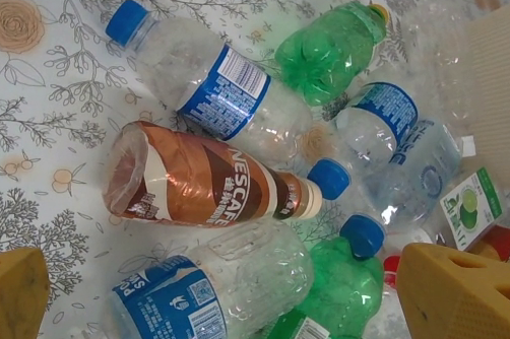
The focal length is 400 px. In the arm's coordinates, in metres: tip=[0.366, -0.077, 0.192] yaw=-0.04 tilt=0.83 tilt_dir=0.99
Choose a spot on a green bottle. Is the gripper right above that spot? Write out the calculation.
Green bottle: at (321, 56)
Going straight down, the gripper lands at: (81, 237)
Offset right in the picture ≈ 0.156 m
Offset up in the picture ≈ 0.127 m
Picture right, in the arm's axes = (cos(yaw), sin(yaw)) = (cos(-0.04), sin(-0.04)) = (0.999, -0.040)
Picture up, in the arm's axes = (-sin(yaw), cos(yaw)) = (0.040, 0.999)
Move = offset right × picture right + offset up × picture up = 0.156 × (0.999, -0.040) + 0.127 × (0.040, 0.999) = (0.161, 0.121) m
Goal = tip + move = (0.366, -0.077) + (0.161, 0.121) = (0.527, 0.044) m
Distance to move = √(0.161² + 0.121²) = 0.201 m
Lined up (within 0.02 m)? 0.201 ≥ 0.02, so no
